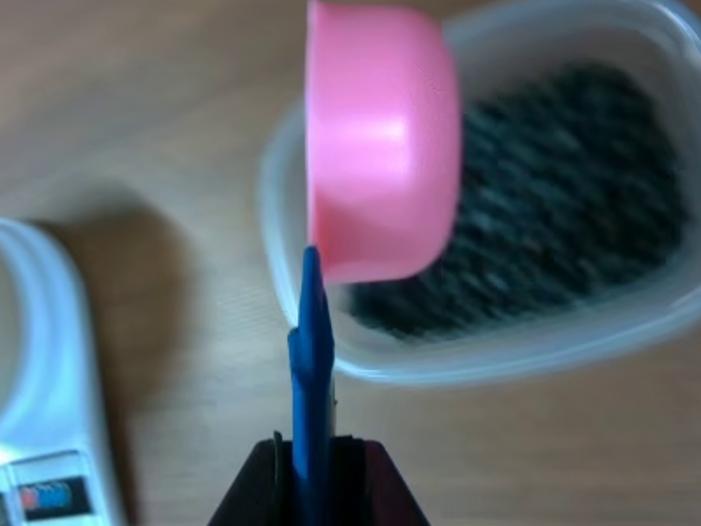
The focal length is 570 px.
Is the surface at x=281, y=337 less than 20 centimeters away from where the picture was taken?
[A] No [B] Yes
[A] No
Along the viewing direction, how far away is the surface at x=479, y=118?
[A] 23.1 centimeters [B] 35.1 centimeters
[A] 23.1 centimeters
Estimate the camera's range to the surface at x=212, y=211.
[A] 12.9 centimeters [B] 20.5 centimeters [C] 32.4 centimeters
[C] 32.4 centimeters
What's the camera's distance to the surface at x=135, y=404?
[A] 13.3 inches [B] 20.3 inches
[A] 13.3 inches
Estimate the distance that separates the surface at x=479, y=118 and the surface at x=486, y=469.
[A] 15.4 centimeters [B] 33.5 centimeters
[A] 15.4 centimeters
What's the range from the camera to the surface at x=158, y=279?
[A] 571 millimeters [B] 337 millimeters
[B] 337 millimeters
